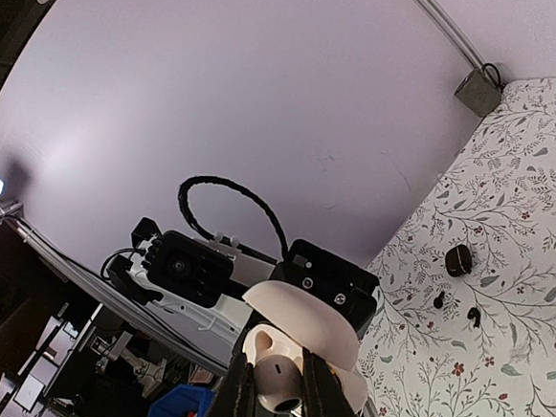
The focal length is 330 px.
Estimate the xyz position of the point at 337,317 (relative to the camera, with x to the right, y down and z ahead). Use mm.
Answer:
(19, 36, 102)

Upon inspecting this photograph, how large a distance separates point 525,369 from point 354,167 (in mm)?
529

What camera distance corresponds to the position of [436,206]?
614 millimetres

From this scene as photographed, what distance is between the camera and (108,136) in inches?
24.50

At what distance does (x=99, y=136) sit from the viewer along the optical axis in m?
0.619

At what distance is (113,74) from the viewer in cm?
58.8

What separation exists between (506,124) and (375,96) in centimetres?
29.8

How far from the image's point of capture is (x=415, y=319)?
0.476m

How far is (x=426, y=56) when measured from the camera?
65.7 centimetres

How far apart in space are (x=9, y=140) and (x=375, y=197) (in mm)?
889

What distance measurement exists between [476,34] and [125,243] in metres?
0.943

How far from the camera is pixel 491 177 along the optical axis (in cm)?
51.8

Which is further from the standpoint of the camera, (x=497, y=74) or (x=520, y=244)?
(x=497, y=74)

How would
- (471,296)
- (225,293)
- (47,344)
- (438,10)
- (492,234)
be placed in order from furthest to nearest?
(47,344), (438,10), (492,234), (471,296), (225,293)

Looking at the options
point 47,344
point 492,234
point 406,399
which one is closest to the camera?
point 406,399

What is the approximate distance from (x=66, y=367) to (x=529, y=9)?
4.475 ft

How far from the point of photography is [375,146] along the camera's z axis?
69.9 centimetres

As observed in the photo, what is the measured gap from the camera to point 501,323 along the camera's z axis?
33.9cm

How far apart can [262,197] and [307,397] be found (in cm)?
63.4

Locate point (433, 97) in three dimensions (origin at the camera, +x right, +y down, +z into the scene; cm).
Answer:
(36.8, -26.2, 68.4)

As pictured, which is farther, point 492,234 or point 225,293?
point 492,234

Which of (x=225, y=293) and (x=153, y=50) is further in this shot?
(x=153, y=50)

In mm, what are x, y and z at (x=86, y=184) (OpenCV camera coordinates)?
(-426, -52, 642)
